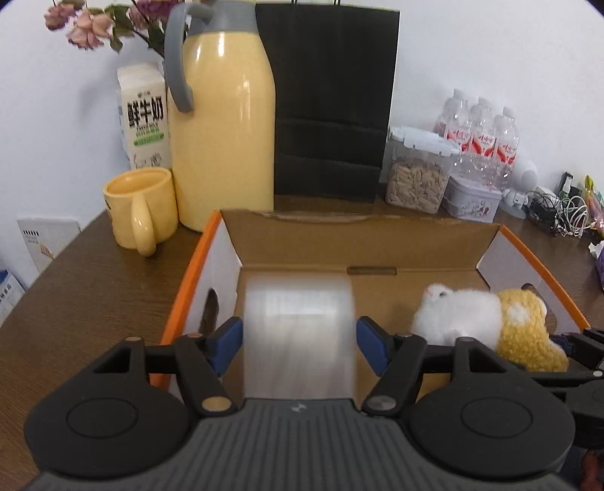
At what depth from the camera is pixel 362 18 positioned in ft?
0.98

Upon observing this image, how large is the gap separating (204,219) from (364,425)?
0.33m

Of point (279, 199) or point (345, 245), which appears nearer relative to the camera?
point (345, 245)

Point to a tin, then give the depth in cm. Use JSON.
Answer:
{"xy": [472, 200], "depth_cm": 42.7}

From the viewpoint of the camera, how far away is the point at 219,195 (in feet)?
1.07

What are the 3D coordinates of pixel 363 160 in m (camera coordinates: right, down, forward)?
(0.102, -0.148, 0.431)

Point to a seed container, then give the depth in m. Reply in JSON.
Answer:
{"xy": [415, 178], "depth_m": 0.421}

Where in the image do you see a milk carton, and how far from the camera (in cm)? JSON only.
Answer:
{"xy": [144, 117], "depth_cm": 34.6}

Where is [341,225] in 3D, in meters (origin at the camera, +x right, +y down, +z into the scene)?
(0.041, -0.027, 0.274)

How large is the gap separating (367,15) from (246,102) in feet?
0.79

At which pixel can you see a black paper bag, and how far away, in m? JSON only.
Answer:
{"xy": [332, 102], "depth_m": 0.387}

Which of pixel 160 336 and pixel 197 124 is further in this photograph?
pixel 197 124

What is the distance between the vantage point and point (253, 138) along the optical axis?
311mm

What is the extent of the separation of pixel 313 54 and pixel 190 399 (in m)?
0.44

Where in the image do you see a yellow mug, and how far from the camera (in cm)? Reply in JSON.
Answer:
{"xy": [140, 208], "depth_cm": 26.7}

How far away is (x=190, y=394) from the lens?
0.205 feet

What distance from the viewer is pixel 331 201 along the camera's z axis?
1.526 feet

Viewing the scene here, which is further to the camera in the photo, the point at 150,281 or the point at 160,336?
the point at 150,281

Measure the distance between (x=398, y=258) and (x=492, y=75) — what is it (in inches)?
18.98

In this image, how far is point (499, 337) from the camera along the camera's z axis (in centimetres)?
15.5

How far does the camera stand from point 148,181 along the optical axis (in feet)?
1.11

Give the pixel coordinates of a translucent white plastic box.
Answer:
(298, 332)

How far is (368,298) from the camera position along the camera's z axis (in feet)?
0.90
